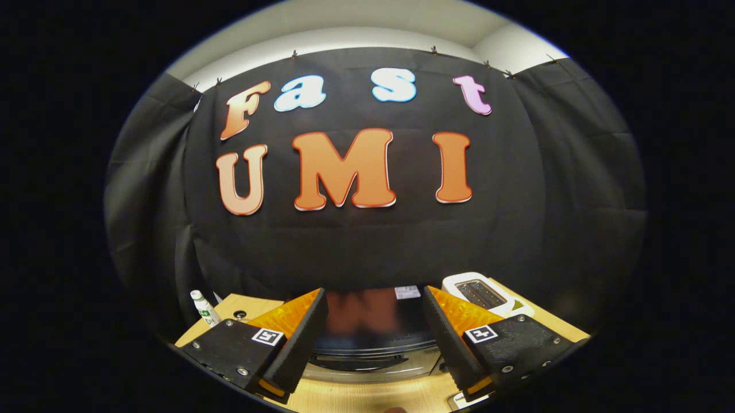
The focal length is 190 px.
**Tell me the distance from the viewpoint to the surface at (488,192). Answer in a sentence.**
The camera's distance to the surface at (488,192) comes out to 0.651 m.

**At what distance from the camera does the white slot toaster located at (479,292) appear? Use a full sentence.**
The white slot toaster located at (479,292) has a depth from the camera of 0.351 m.

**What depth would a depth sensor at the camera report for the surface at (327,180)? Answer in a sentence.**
The camera's distance to the surface at (327,180) comes out to 0.608 m.

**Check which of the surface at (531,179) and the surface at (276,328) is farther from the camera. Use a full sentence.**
Measured from the camera, the farther of the surface at (531,179) and the surface at (276,328) is the surface at (531,179).

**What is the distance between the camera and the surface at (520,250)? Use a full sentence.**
The range from the camera to the surface at (520,250) is 0.683 m.

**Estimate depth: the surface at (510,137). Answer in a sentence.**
The camera's distance to the surface at (510,137) comes out to 0.627 m.

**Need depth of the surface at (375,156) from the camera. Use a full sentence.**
The z-distance from the camera to the surface at (375,156) is 0.608 m.

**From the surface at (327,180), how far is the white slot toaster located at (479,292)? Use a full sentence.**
In the real scene, the surface at (327,180) and the white slot toaster located at (479,292) are separated by 0.584 m, point to point.

